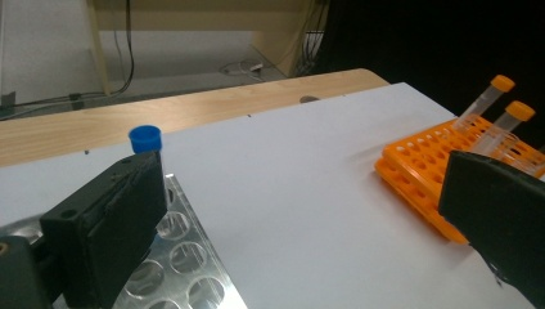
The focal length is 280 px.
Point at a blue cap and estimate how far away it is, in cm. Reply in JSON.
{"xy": [144, 135], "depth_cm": 15.1}
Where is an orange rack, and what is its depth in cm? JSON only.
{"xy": [411, 164], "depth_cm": 31.1}
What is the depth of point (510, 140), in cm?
39.7
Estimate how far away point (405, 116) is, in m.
0.488
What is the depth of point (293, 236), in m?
0.267
